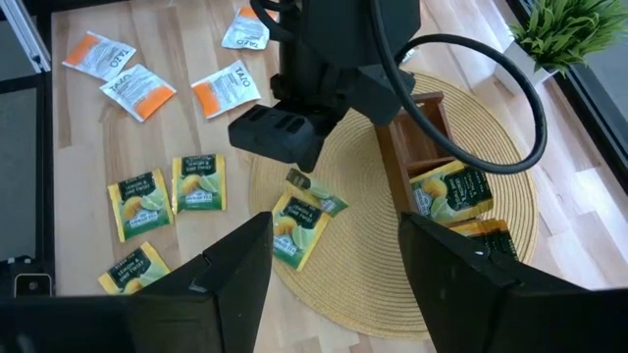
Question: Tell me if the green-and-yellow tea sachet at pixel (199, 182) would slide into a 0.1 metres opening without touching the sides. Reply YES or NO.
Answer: YES

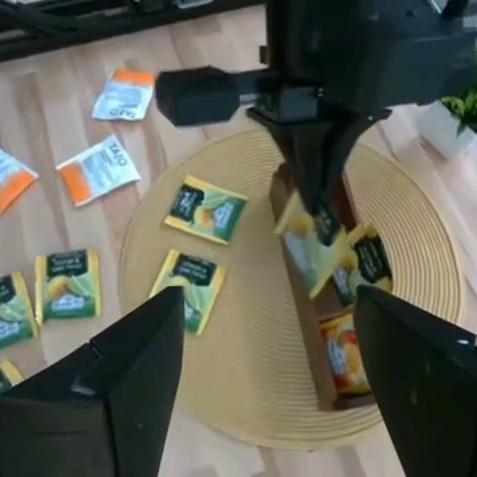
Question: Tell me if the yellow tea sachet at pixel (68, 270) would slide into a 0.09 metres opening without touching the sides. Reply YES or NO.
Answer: YES

